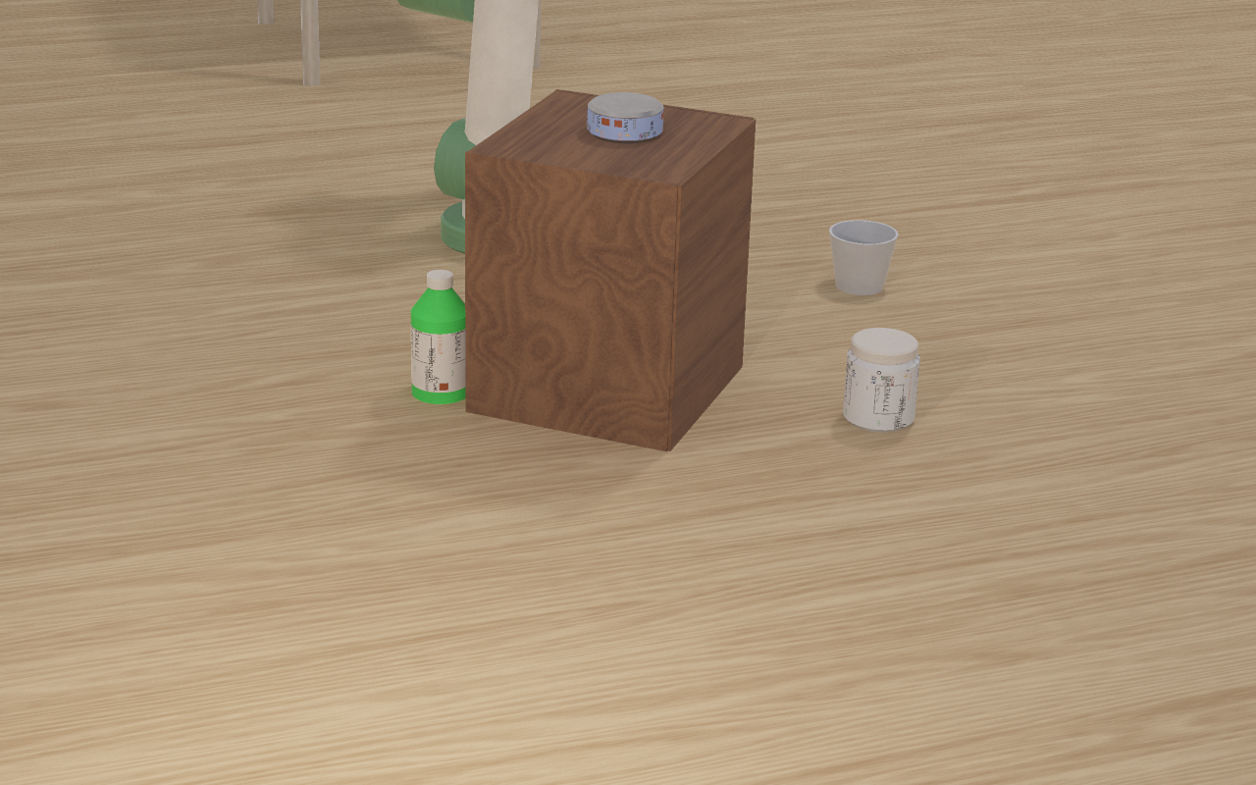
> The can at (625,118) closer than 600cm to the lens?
Yes
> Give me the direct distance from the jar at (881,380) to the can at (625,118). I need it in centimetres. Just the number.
41
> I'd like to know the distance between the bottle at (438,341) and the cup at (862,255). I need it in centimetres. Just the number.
63
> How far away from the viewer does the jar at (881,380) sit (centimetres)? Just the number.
252
